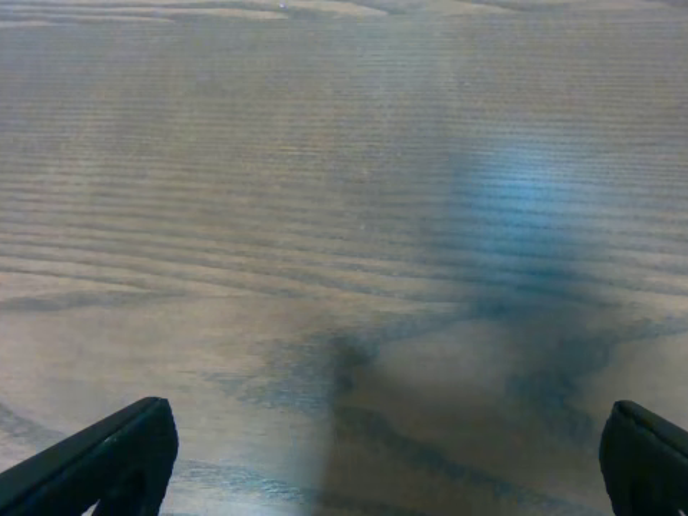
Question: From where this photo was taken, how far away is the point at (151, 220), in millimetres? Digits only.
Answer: 235

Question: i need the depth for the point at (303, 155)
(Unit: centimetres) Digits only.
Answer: 23.8

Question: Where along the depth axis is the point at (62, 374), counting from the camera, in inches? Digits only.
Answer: 8.1

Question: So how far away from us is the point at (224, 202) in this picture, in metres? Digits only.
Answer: 0.232

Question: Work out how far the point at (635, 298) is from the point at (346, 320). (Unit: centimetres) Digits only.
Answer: 11.9

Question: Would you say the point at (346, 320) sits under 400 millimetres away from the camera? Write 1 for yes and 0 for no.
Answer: 1

